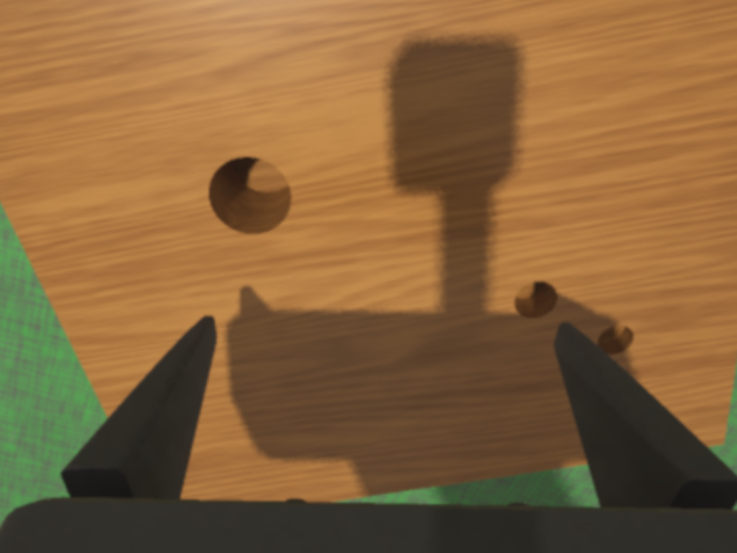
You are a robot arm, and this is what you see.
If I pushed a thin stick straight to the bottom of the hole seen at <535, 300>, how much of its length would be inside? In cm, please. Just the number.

1.3

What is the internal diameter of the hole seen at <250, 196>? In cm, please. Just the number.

2.4

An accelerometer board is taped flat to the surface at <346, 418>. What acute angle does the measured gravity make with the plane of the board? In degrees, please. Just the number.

90

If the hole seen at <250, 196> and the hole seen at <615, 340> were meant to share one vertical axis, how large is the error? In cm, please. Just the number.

12.9

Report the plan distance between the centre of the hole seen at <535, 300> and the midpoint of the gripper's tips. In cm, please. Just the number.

5.1

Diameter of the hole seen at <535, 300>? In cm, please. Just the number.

1.4

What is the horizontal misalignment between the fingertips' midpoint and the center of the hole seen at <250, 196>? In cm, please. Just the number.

4.6

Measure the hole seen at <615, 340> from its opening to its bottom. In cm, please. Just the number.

0.7

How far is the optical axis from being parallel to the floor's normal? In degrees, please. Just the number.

29

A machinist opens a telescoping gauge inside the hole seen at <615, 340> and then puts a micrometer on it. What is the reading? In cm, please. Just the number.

1.2

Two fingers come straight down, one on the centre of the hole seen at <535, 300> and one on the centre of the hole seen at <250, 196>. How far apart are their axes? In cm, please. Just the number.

9.5

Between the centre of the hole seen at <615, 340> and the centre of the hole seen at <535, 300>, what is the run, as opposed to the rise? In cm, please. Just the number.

3.3

